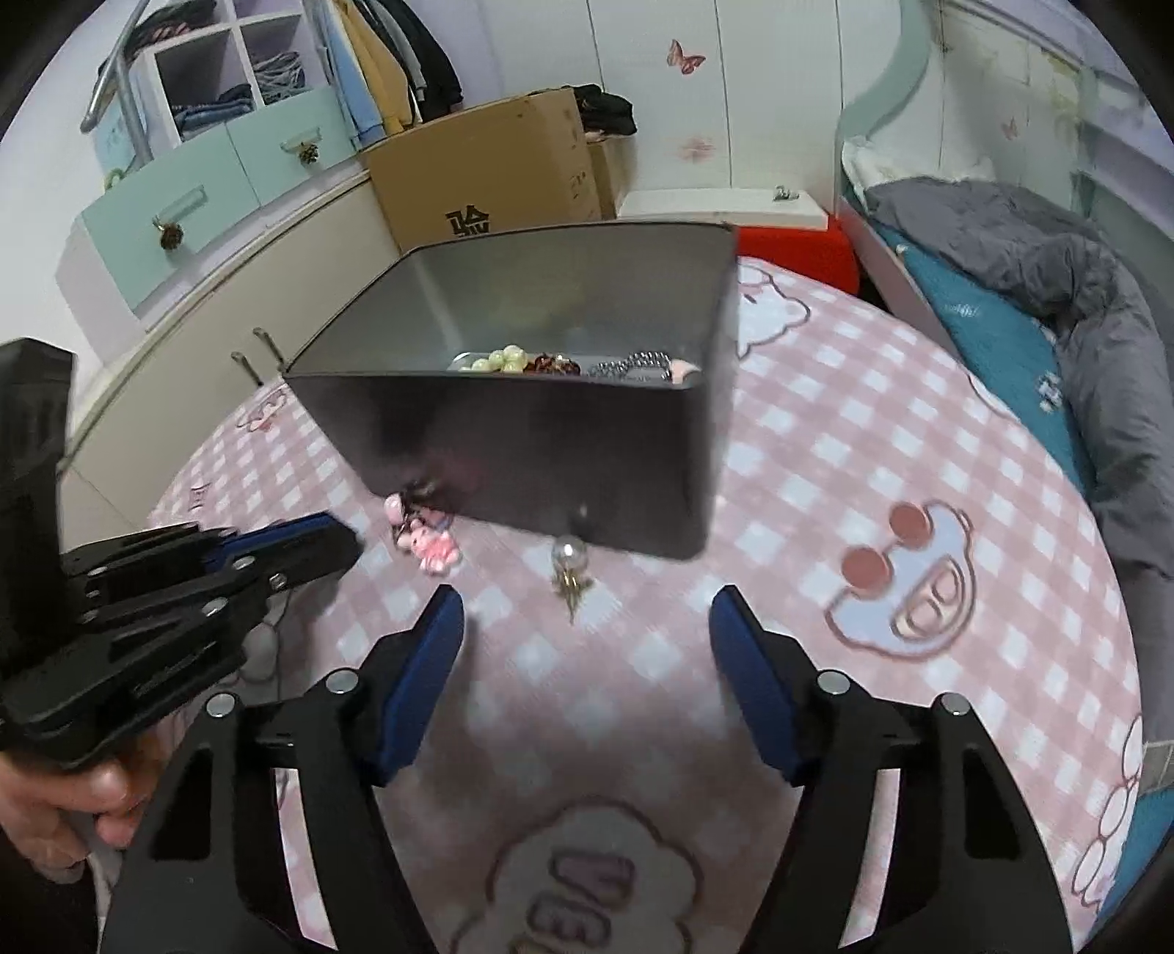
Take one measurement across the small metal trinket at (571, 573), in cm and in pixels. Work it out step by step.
Real size ≈ 2.3 cm
Edge pixels: (564, 536), (578, 608)
Size in pixels = √((578 - 564)² + (608 - 536)²) = 73 px
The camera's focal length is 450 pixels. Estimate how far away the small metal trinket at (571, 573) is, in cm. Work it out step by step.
Depth = focal length · real size / size in pixels = 450 · 2.3 / 73 = 14.2 cm
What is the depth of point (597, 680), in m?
0.116
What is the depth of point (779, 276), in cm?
21.6
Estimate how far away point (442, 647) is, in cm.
9.7
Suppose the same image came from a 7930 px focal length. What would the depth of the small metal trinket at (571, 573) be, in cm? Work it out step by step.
Depth = focal length · real size / size in pixels = 7930 · 2.3 / 73 = 249.8 cm
